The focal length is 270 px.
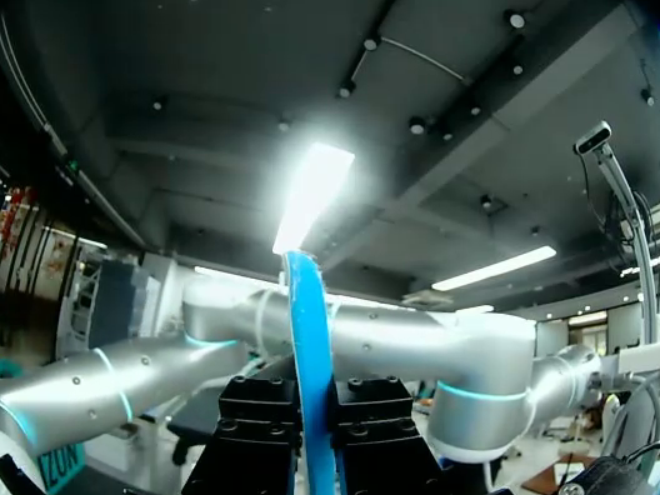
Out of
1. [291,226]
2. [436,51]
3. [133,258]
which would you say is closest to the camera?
[436,51]

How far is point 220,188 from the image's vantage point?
2.948 meters

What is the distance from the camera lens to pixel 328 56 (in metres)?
1.402

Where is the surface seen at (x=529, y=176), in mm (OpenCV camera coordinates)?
(1922, -701, 1944)

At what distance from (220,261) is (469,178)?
12.851ft

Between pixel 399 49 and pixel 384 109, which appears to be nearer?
pixel 399 49

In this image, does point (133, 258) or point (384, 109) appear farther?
point (133, 258)

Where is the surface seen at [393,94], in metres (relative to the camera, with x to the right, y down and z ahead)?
(0.457, -1.084, 1.610)

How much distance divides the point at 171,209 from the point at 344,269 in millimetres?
3083

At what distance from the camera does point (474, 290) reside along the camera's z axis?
4607mm

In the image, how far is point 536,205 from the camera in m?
2.254

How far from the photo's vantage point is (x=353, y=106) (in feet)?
5.860

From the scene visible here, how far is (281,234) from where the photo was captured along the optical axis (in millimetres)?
3239

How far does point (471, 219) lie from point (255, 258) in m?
3.412

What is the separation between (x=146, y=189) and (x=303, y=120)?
2.638m

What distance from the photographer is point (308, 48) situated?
135.0 centimetres

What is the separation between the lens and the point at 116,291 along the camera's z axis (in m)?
1.308

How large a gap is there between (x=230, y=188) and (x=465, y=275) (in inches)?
127.08

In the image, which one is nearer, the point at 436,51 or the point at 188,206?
the point at 436,51

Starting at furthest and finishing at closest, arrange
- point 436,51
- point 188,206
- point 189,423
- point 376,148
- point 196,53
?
point 188,206 → point 376,148 → point 196,53 → point 436,51 → point 189,423

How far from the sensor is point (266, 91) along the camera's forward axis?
1713 mm

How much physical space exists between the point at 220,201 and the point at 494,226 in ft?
11.440

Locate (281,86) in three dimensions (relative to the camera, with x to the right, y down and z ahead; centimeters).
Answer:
(-33.5, -118.8, 166.6)
